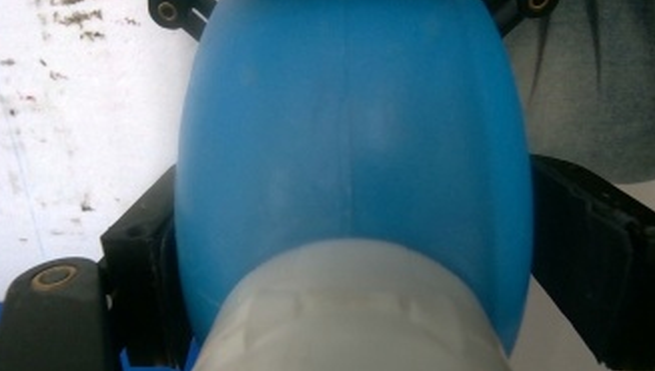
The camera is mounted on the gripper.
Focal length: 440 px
Out of the blue bottle near (353, 127) and pixel (609, 121), the one further from the camera is pixel (609, 121).
Of the two, pixel (419, 55) and pixel (111, 159), the farther is pixel (111, 159).
The camera's distance to pixel (427, 295) comes out to 5.7 cm.
